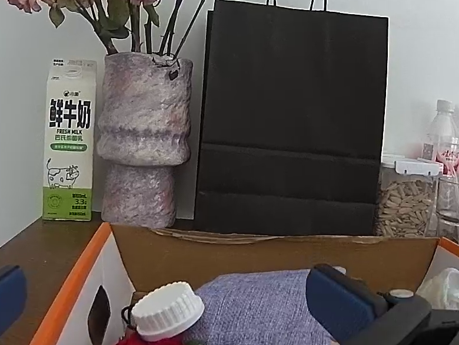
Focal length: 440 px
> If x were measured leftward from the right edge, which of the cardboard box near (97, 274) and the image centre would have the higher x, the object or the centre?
the object
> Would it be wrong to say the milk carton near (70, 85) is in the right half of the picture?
yes
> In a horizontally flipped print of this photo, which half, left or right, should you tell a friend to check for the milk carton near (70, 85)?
right
